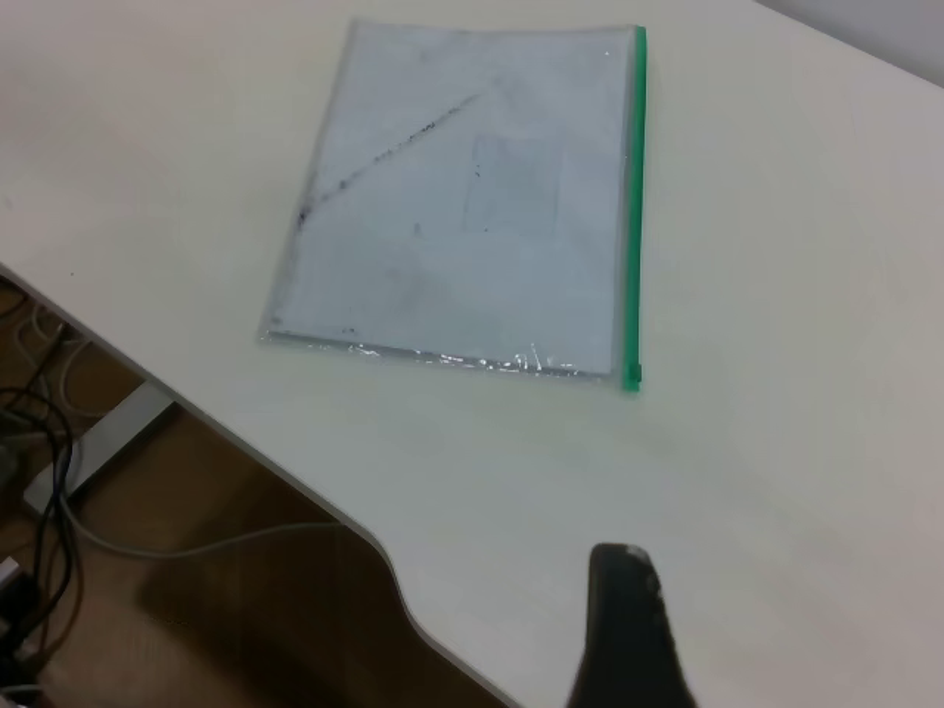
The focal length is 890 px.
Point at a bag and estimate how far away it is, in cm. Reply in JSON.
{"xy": [459, 193], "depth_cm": 62.9}
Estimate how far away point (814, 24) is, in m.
0.748
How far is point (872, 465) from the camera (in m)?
0.528
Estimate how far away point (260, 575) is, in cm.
130.6
